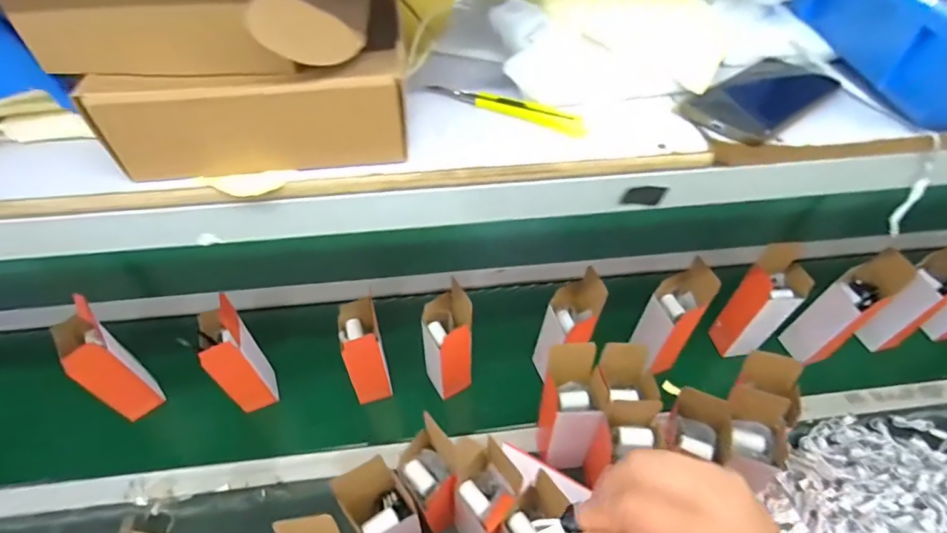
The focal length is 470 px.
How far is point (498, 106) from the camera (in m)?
0.42
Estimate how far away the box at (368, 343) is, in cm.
77.2
